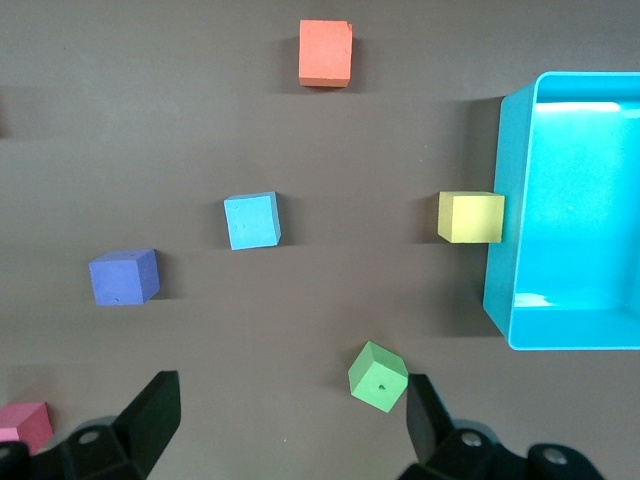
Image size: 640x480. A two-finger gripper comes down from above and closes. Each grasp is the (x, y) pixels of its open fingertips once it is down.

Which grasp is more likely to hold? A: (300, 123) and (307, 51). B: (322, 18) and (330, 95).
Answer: B

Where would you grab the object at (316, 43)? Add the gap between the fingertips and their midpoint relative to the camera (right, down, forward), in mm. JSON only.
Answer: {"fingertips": [[292, 56], [358, 58]], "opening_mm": 79, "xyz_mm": [3, -221, 463]}

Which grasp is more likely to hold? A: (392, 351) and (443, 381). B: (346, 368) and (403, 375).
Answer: B

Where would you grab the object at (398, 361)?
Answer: [[345, 370], [403, 382]]

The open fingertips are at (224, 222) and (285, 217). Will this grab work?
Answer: Yes

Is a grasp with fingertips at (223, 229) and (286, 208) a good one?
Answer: Yes

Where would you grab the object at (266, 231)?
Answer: [[225, 222], [285, 215]]

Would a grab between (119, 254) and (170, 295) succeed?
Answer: No

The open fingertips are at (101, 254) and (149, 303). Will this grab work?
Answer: Yes

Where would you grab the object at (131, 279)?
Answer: [[124, 243], [127, 306]]

